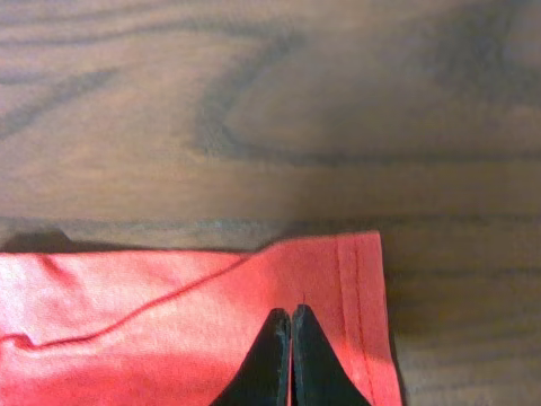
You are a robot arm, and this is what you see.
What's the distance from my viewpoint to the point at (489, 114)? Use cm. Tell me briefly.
The camera is separated from the point at (489, 114) by 11.3 cm.
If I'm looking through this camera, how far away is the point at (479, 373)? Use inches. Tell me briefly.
The depth of the point at (479, 373) is 4.2 in.
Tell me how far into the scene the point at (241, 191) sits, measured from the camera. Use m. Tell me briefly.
In camera coordinates, the point at (241, 191) has a depth of 0.130 m.
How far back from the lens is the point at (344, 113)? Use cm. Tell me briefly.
The point at (344, 113) has a depth from the camera of 12.4 cm.
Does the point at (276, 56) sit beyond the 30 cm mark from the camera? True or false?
false
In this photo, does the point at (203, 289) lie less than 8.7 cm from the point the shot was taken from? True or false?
false
